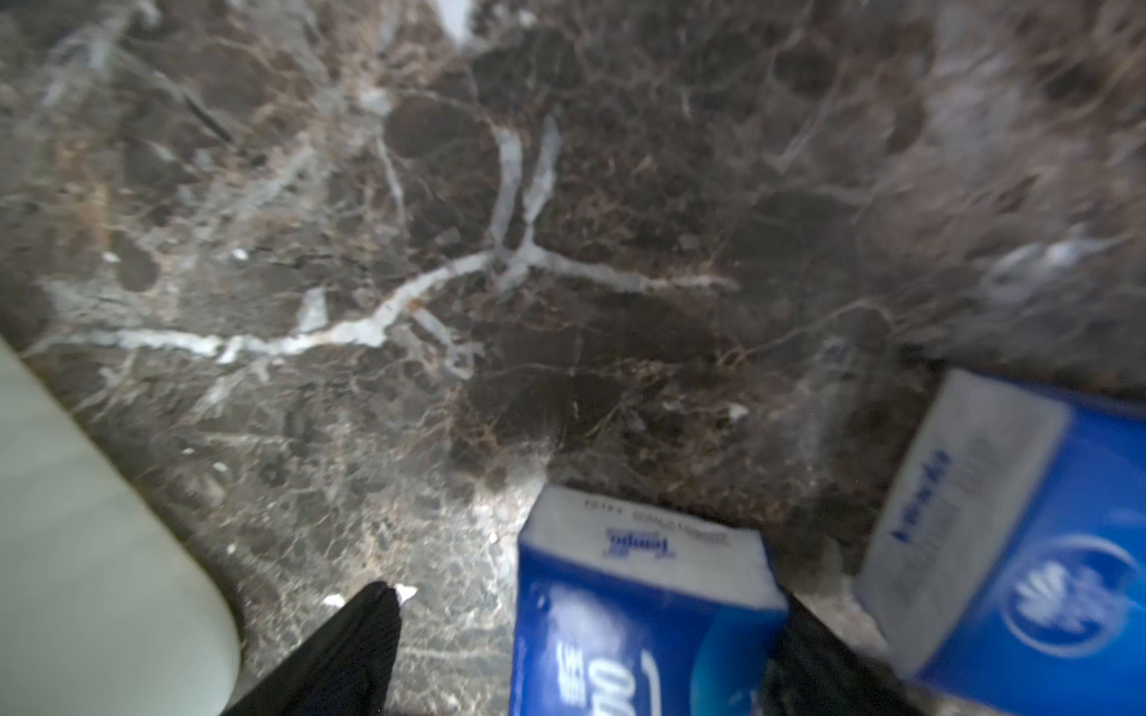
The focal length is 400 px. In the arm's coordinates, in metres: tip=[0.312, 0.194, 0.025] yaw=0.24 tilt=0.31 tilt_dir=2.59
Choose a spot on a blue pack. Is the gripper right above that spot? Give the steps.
Blue pack: at (640, 619)
Where the gripper would land: (569, 597)
Error right in the picture ≈ 0.016 m
Error up in the picture ≈ 0.012 m (measured parallel to the ground, though from here the point appears below the landing spot)
Picture right, in the arm's axes = (cos(yaw), sin(yaw)) = (cos(0.24), sin(0.24)) = (0.971, 0.238)
Picture up, in the arm's axes = (-sin(yaw), cos(yaw)) = (-0.238, 0.971)
Move = error right × picture right + error up × picture up = 0.016 × (0.971, 0.238) + 0.012 × (-0.238, 0.971) = (0.013, 0.015) m
Goal = tip + move = (0.312, 0.194) + (0.013, 0.015) = (0.325, 0.209) m
Length of the move = √(0.013² + 0.015²) = 0.01985 m
Lined up (within 0.02 m)? 0.01985 < 0.02, so yes
